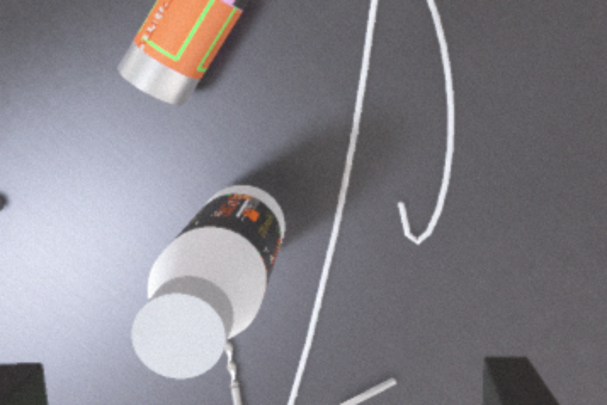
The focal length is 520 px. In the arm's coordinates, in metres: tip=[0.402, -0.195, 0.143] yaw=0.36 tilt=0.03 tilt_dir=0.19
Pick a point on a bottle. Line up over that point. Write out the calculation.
Bottle: at (209, 283)
Where the gripper would land: (315, 177)
Offset right in the picture ≈ -0.031 m
Offset up in the picture ≈ -0.013 m
Picture right, in the arm's axes = (cos(yaw), sin(yaw)) = (cos(0.36), sin(0.36)) = (0.936, 0.352)
Picture up, in the arm's axes = (-sin(yaw), cos(yaw)) = (-0.352, 0.936)
Move = offset right * picture right + offset up * picture up = -0.031 * (0.936, 0.352) + (-0.013) * (-0.352, 0.936) = (-0.024, -0.023) m
New position = tip + move = (0.402, -0.195) + (-0.024, -0.023) = (0.378, -0.218) m
Length of the move = sqrt((-0.024)^2 + (-0.023)^2) = 0.033 m
Lined up before moving (within 0.02 m)? 0.033 >= 0.02, so no
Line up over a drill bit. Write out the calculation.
Drill bit: at (235, 387)
Where the gripper would land: (315, 177)
Offset right in the picture ≈ -0.047 m
Offset up in the picture ≈ -0.116 m
Picture right, in the arm's axes = (cos(yaw), sin(yaw)) = (cos(0.36), sin(0.36)) = (0.936, 0.352)
Picture up, in the arm's axes = (-sin(yaw), cos(yaw)) = (-0.352, 0.936)
Move = offset right * picture right + offset up * picture up = -0.047 * (0.936, 0.352) + (-0.116) * (-0.352, 0.936) = (-0.003, -0.125) m
New position = tip + move = (0.402, -0.195) + (-0.003, -0.125) = (0.399, -0.320) m
Length of the move = sqrt((-0.003)^2 + (-0.125)^2) = 0.125 m
Lined up before moving (within 0.02 m)? 0.125 >= 0.02, so no
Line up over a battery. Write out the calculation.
Battery: at (184, 31)
Where the gripper would land: (315, 177)
Offset right in the picture ≈ -0.051 m
Offset up in the picture ≈ 0.074 m
Picture right, in the arm's axes = (cos(yaw), sin(yaw)) = (cos(0.36), sin(0.36)) = (0.936, 0.352)
Picture up, in the arm's axes = (-sin(yaw), cos(yaw)) = (-0.352, 0.936)
Move = offset right * picture right + offset up * picture up = -0.051 * (0.936, 0.352) + 0.074 * (-0.352, 0.936) = (-0.074, 0.051) m
New position = tip + move = (0.402, -0.195) + (-0.074, 0.051) = (0.328, -0.144) m
Length of the move = sqrt((-0.074)^2 + 0.051^2) = 0.090 m
Lined up before moving (within 0.02 m)? 0.090 >= 0.02, so no
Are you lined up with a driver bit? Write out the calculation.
Driver bit: at (368, 393)
Where the gripper would land: (315, 177)
Offset right in the picture ≈ 0.025 m
Offset up in the picture ≈ -0.124 m
Picture right, in the arm's axes = (cos(yaw), sin(yaw)) = (cos(0.36), sin(0.36)) = (0.936, 0.352)
Picture up, in the arm's axes = (-sin(yaw), cos(yaw)) = (-0.352, 0.936)
Move = offset right * picture right + offset up * picture up = 0.025 * (0.936, 0.352) + (-0.124) * (-0.352, 0.936) = (0.067, -0.107) m
New position = tip + move = (0.402, -0.195) + (0.067, -0.107) = (0.469, -0.302) m
Length of the move = sqrt(0.067^2 + (-0.107)^2) = 0.126 m
Lined up (within 0.02 m)? 0.126 >= 0.02, so no
